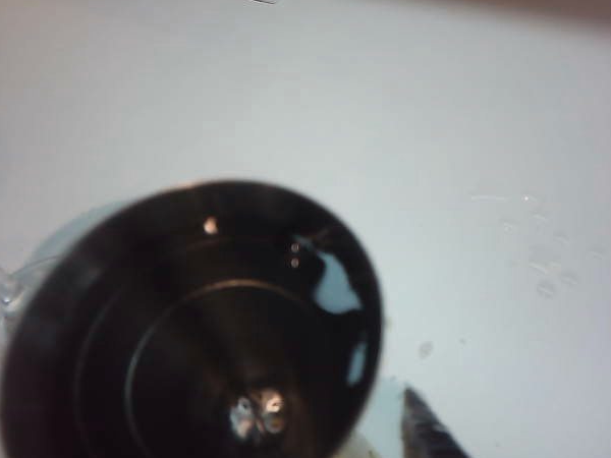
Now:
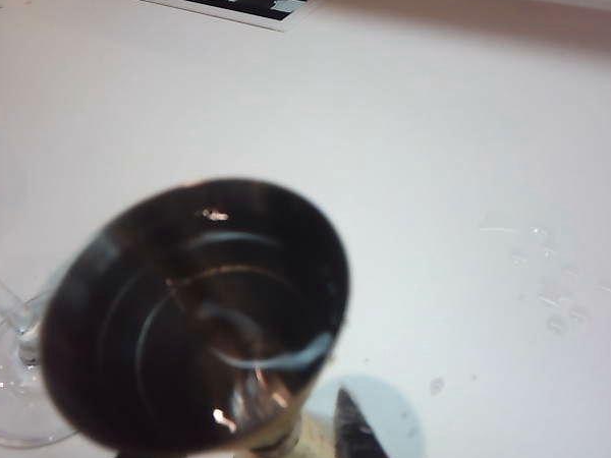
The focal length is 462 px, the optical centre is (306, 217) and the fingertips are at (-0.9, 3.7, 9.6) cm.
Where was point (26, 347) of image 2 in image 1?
[11, 318]
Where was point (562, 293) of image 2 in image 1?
[552, 259]
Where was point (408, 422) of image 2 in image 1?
[397, 386]
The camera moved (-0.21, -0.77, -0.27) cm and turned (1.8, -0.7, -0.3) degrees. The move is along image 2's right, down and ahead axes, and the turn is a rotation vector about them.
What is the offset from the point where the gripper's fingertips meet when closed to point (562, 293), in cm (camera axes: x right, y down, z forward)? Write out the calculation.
Same point in image 1: (552, 259)
Lens distortion: small
Corrected for the turn = (552, 259) rotated by (-1.8, 0.7, 0.3) degrees = (560, 275)
Shift in y = 275 - 293 = -18 px
Pixels from centre = 275 - 217 = 58 px
Depth = (focal length * move down - pixels from centre * move ahead) / shift = (462 * (-0.77) - 58 * (-0.27)) / (-18) = (-355.74 - (-15.66)) / (-18) = -340.08 / (-18) = 18.9 cm
Right of the camera = (x - centre x) * depth / focal length = (562 - 306) * 18.9 / 462 = 10.5 cm
Down from the camera = (y - centre y) * depth / focal length = (293 - 217) * 18.9 / 462 = 3.1 cm
From the fingertips = (right, down, depth) - fingertips = (10.5, 3.1, 18.9) - (-0.9, 3.7, 9.6) = (11.4, -0.6, 9.3) cm
Between the fingers? no
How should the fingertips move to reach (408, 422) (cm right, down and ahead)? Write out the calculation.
Same point in image 1: (397, 386)
Lens distortion: small
Corrected for the turn = (397, 386) rotated by (-1.8, 0.7, 0.3) degrees = (403, 404)
Shift in y = 404 - 422 = -18 px
Pixels from centre = 404 - 217 = 187 px
Depth = (focal length * move down - pixels from centre * move ahead) / shift = (462 * (-0.77) - 187 * (-0.27)) / (-18) = (-355.74 - (-50.49)) / (-18) = -305.25 / (-18) = 17.0 cm
Right of the camera = (x - centre x) * depth / focal length = (408 - 306) * 17.0 / 462 = 3.8 cm
Down from the camera = (y - centre y) * depth / focal length = (422 - 217) * 17.0 / 462 = 7.5 cm
From the fingertips = (right, down, depth) - fingertips = (3.8, 7.5, 17.0) - (-0.9, 3.7, 9.6) = (4.7, 3.8, 7.4) cm
Between the fingers? no
